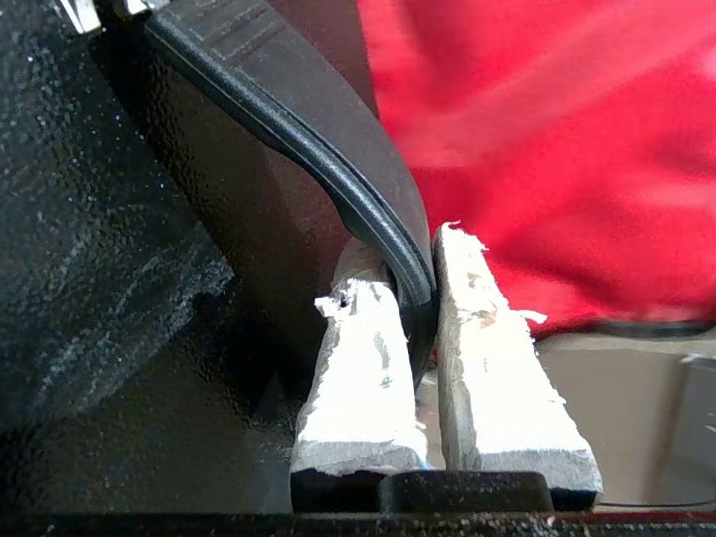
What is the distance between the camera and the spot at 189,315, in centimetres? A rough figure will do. 10cm.
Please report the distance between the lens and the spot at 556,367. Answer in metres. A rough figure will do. 0.33m or so.
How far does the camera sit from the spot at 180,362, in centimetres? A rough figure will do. Maybe 10cm.
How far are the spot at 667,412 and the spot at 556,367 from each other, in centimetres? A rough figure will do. roughly 7cm
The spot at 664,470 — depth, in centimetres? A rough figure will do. 33cm, roughly.
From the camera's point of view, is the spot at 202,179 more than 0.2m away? No.
